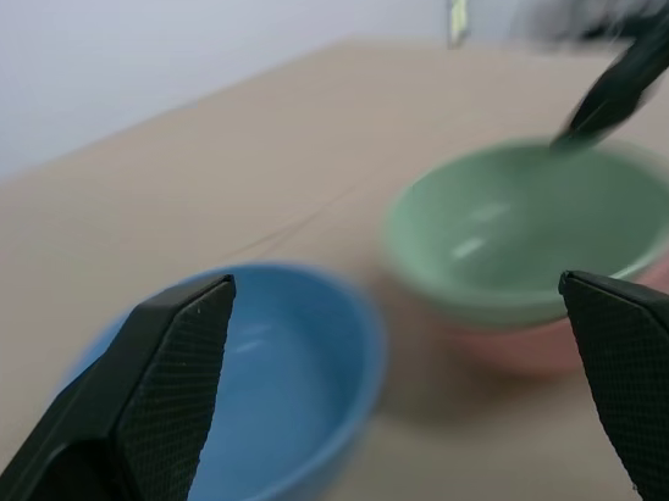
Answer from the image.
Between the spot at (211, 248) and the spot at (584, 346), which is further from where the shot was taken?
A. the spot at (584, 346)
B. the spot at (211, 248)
B
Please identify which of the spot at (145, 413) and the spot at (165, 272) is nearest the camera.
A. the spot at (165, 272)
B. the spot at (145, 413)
B
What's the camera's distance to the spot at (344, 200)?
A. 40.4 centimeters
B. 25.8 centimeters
A
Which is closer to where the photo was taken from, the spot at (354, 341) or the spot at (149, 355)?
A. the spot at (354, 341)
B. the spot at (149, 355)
B
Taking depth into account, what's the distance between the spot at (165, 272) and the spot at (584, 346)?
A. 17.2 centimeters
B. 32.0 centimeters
B
